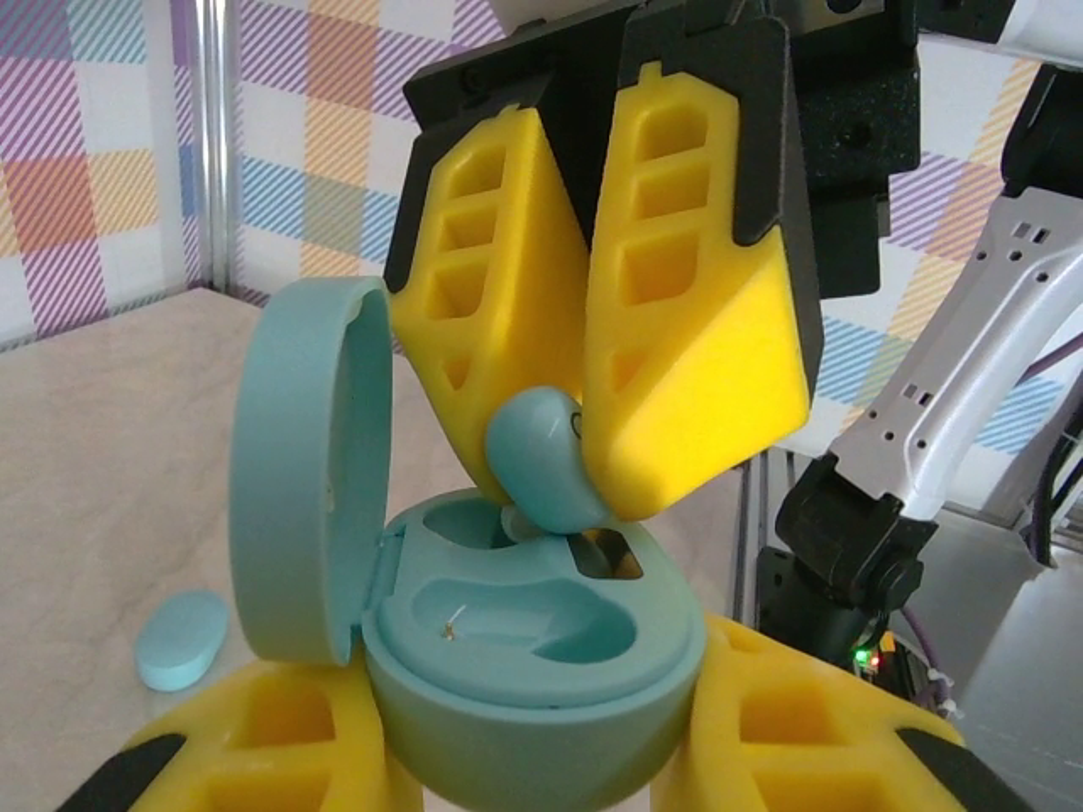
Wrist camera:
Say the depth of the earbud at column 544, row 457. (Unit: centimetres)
approximately 8.3 centimetres
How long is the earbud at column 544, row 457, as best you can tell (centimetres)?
approximately 1.9 centimetres
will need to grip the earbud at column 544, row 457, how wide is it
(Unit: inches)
approximately 0.5 inches
